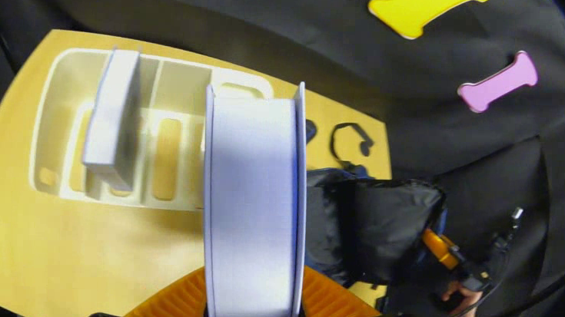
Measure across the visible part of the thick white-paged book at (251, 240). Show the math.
True size ≈ 4.0 cm
Edges: (204, 240), (304, 240)
Size in the image = 304 − 204 = 100 px
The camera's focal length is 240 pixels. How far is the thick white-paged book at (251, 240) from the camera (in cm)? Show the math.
Depth = focal length × true size / size in the image = 240 × 4.0 / 100 = 9.6 cm
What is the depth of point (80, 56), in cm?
24.2
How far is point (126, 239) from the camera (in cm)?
36.3
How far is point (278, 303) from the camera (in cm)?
9.0
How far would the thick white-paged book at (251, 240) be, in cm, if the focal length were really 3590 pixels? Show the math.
Depth = focal length × true size / size in the image = 3590 × 4.0 / 100 = 143.6 cm
